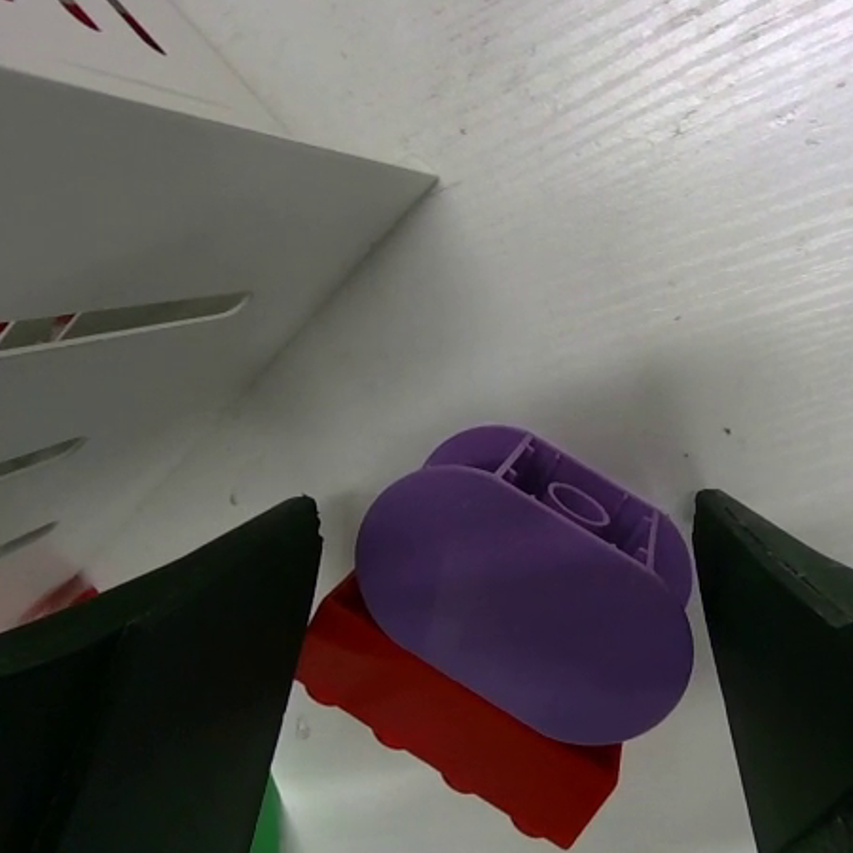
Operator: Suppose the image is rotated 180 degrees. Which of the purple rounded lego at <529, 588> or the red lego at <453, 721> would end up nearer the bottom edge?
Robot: the purple rounded lego
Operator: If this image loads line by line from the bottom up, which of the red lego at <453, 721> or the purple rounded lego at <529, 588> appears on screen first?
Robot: the red lego
